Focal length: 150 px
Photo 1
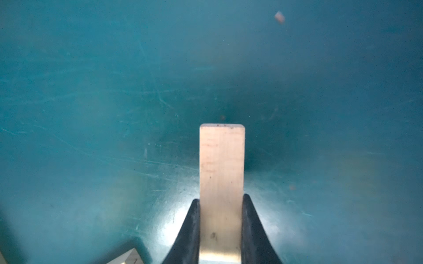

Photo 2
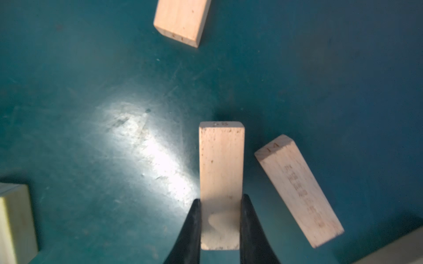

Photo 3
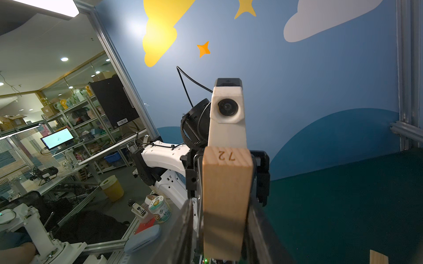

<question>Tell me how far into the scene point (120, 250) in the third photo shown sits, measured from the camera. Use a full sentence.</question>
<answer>Seen from the camera, point (120, 250) in the third photo shown lies at a depth of 670mm.</answer>
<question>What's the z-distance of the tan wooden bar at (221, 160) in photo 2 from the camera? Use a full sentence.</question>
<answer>Seen from the camera, the tan wooden bar at (221, 160) in photo 2 lies at a depth of 78mm.</answer>
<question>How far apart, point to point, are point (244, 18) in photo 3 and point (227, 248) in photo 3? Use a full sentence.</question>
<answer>Point (227, 248) in photo 3 lies at a distance from point (244, 18) in photo 3 of about 633mm.</answer>
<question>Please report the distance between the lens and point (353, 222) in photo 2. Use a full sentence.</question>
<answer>The camera's distance to point (353, 222) in photo 2 comes out to 115mm.</answer>
